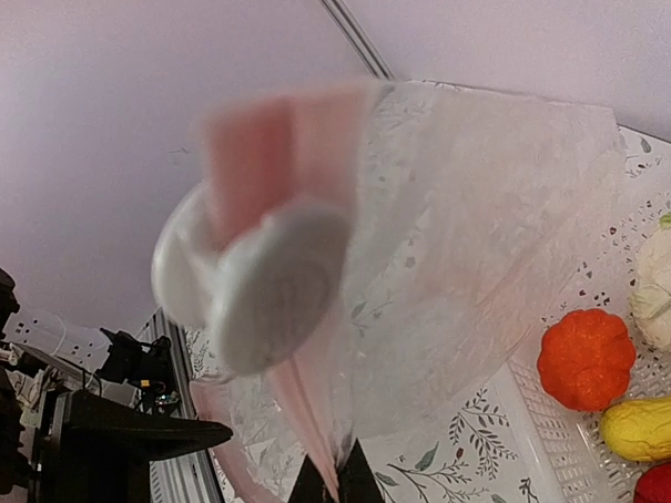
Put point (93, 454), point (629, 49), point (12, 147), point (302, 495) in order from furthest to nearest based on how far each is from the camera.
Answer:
1. point (12, 147)
2. point (629, 49)
3. point (93, 454)
4. point (302, 495)

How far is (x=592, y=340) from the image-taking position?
0.220 metres

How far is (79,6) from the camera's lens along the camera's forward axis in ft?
1.574

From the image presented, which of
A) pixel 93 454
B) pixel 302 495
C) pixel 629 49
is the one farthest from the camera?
pixel 629 49

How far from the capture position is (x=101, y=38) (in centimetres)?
53.0

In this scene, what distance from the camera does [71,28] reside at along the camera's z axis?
1.614ft

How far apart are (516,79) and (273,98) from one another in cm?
47.8

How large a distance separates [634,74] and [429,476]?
49.3 cm

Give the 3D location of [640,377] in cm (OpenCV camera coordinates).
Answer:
(25.4, 10.4, 23.1)

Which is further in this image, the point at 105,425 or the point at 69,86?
the point at 69,86

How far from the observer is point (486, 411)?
30.5 centimetres

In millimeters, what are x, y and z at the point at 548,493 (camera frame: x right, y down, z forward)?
(120, 135, 159)

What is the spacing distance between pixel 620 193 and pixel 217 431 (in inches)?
17.19

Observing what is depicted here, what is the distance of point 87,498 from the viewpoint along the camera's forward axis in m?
0.118

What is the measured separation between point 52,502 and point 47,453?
2.6 cm

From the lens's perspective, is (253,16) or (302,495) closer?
(302,495)

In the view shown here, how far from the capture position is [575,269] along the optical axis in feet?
1.077

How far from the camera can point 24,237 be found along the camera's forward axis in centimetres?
59.9

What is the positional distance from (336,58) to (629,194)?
0.652 metres

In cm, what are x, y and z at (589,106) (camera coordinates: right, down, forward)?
(35.2, -20.0, 41.6)

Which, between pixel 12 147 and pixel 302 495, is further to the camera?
pixel 12 147

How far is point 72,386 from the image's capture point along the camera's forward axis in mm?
928

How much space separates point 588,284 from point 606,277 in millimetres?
20
